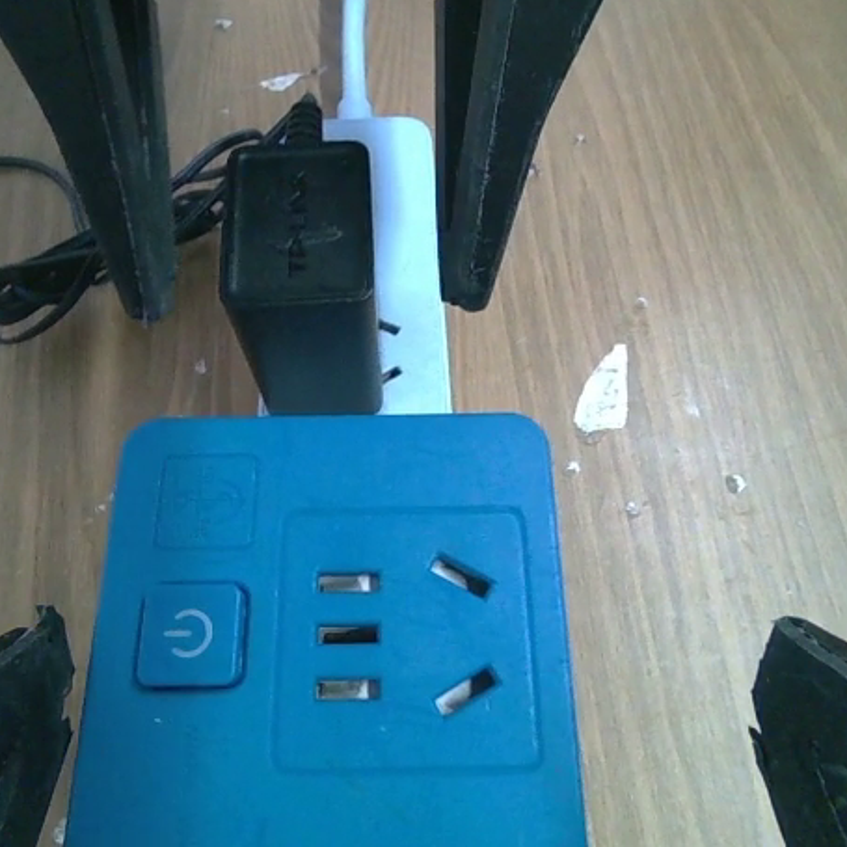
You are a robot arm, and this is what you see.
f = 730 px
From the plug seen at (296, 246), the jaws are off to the right as seen in the photo.
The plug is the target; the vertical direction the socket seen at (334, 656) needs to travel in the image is up.
